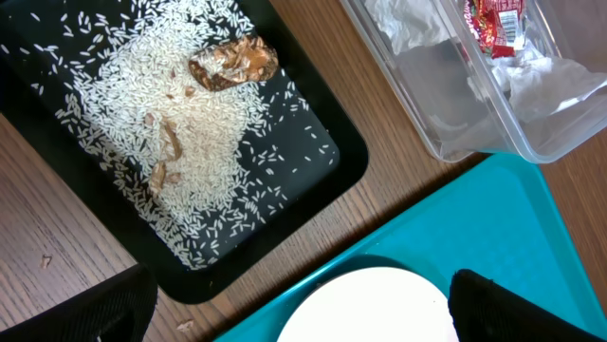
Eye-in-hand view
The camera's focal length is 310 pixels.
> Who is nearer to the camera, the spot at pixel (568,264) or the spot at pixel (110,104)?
The closer one is the spot at pixel (110,104).
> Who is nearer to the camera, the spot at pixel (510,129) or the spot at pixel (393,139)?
The closer one is the spot at pixel (510,129).
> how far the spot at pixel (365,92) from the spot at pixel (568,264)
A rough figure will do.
Around 30 centimeters, point to point.
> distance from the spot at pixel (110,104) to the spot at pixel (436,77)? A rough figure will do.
Close to 26 centimeters.
